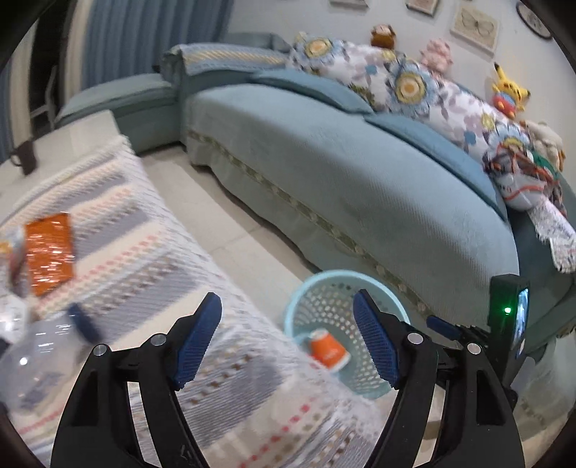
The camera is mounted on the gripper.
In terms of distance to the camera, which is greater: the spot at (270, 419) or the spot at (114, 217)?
spot at (114, 217)
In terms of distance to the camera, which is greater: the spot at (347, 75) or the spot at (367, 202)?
spot at (347, 75)
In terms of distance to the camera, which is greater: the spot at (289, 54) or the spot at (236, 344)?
spot at (289, 54)
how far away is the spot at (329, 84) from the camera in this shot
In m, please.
0.831
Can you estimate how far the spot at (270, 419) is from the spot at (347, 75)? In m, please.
1.234
